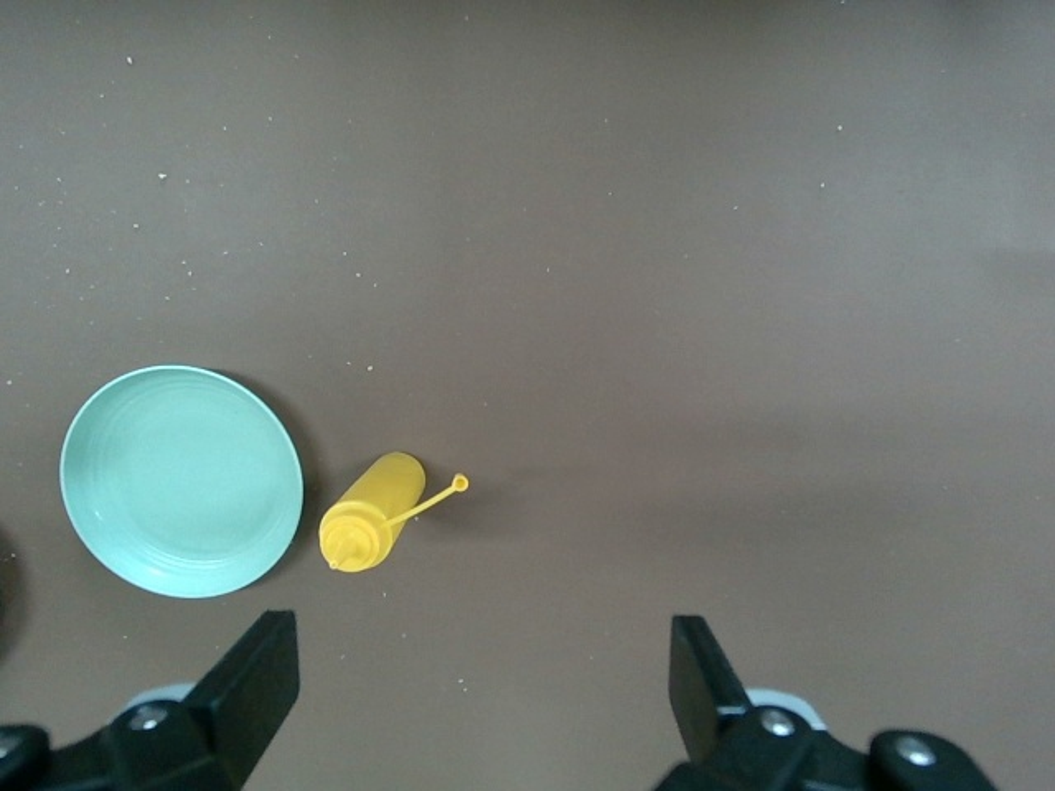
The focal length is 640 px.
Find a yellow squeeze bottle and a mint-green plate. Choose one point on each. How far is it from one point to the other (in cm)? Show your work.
Yellow squeeze bottle: pixel (360, 528), depth: about 40.3 cm
Mint-green plate: pixel (182, 478), depth: about 54.2 cm
Offset in the image plane: about 19.1 cm
Depth offset = 54.2 - 40.3 = 13.9 cm
Distance = sqrt(offset in the image plane^2 + depth offset^2) = sqrt(19.1^2 + 13.9^2) = 23.6 cm
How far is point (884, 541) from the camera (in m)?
0.566
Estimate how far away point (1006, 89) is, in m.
0.507
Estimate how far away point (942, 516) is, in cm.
56.4
